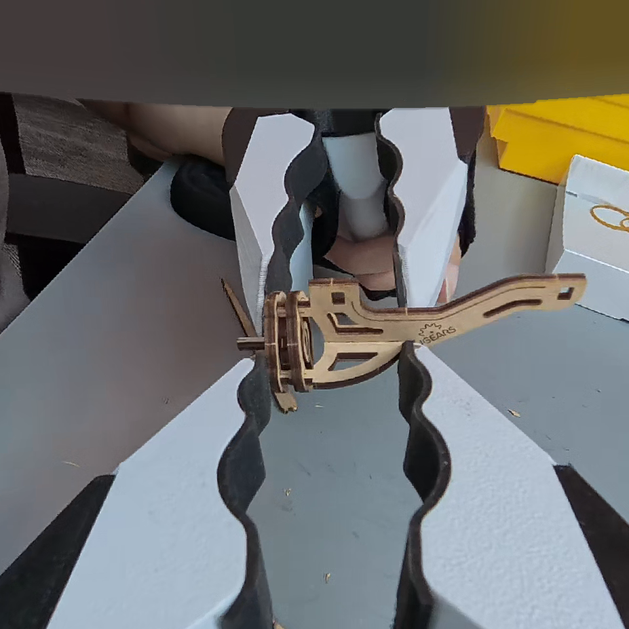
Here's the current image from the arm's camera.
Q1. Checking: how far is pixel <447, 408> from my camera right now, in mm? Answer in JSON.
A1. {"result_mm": 106}

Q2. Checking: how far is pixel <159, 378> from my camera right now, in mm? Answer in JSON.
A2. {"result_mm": 263}

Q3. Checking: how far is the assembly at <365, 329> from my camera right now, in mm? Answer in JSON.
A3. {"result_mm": 149}

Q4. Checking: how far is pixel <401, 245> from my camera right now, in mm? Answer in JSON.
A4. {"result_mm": 165}

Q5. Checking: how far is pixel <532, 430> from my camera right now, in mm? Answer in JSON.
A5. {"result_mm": 275}

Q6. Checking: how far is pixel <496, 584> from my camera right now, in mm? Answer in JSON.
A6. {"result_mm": 67}

